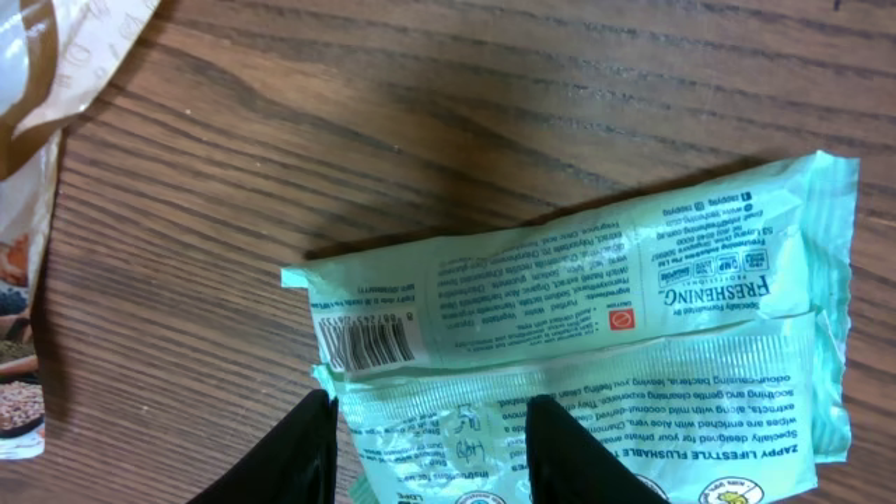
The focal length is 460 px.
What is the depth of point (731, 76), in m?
0.105
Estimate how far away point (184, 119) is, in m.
0.122
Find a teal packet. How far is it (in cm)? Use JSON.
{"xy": [651, 308], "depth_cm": 9.8}
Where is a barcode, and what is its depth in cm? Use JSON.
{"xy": [366, 340], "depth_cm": 10.6}
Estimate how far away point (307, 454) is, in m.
0.076
